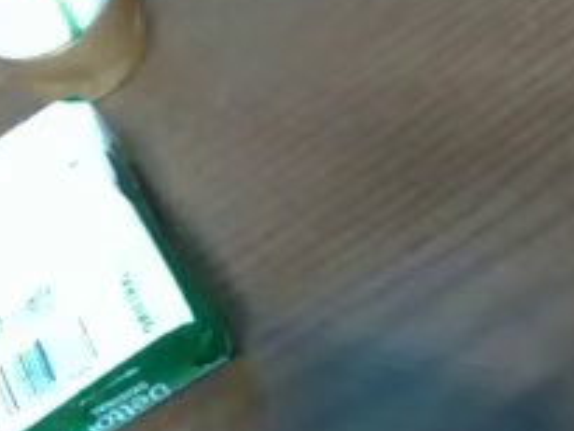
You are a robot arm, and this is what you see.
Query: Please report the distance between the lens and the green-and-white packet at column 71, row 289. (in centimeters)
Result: 21.6 centimeters
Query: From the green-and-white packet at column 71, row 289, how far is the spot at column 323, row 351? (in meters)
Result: 0.062 meters
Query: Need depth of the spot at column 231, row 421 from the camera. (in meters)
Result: 0.218 meters
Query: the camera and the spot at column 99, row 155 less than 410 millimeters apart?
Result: yes
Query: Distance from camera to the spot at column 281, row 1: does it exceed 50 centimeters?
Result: no
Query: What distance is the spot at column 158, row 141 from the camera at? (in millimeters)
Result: 273 millimeters
